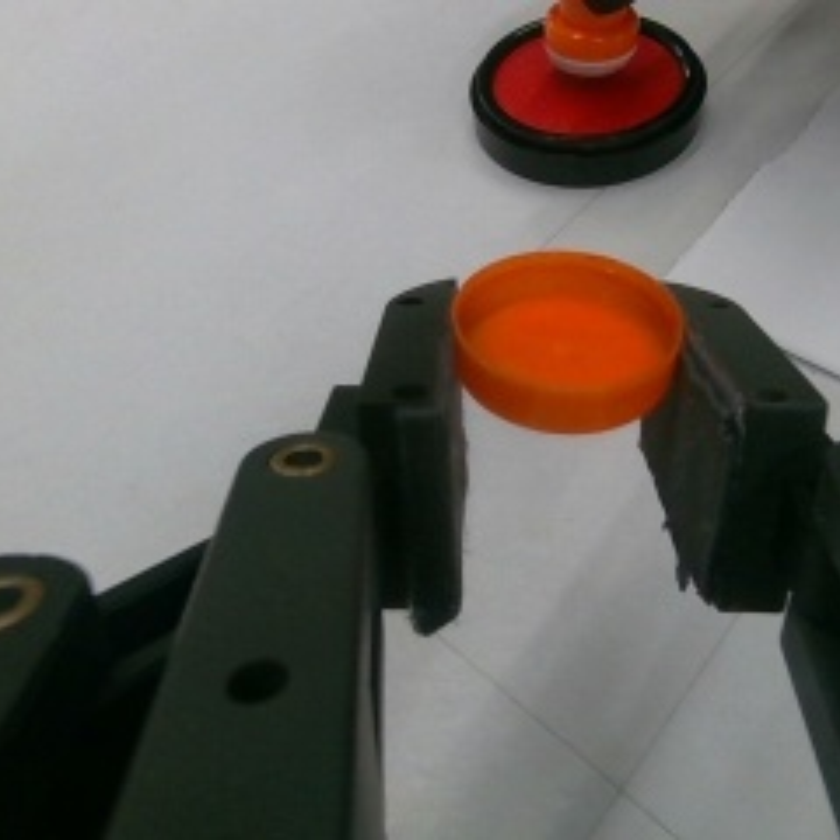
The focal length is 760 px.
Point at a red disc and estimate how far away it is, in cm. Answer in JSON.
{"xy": [561, 103], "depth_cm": 21.5}
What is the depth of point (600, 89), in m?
0.217
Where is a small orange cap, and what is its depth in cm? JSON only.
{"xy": [568, 323], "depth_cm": 10.9}
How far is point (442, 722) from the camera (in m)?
0.136
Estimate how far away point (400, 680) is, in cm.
14.1
